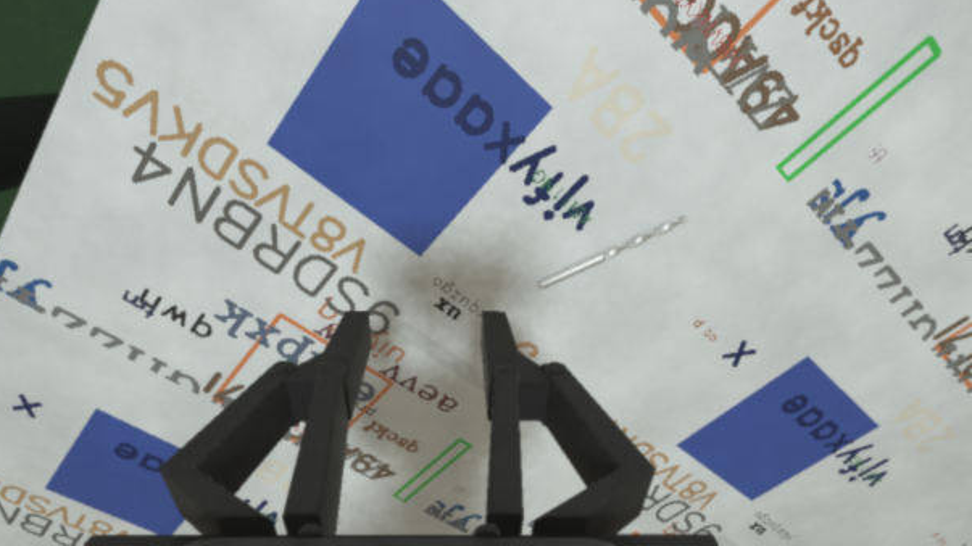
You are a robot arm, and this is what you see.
how much to move the arm left or right and up or down so it lines up with the drill bit
(in centimetres)

Right: 9.1 cm / up: 0.0 cm.

Fingertips: closer than 5 cm to pixel column 497, row 155? True or false?

False.

Robot hand: nearer to pixel column 57, row 398 or to pixel column 848, row 81?

Pixel column 848, row 81.

How far forward must the end effector still travel before its fingertips draw even with the drill bit? (in centimetres)

6.3 cm.

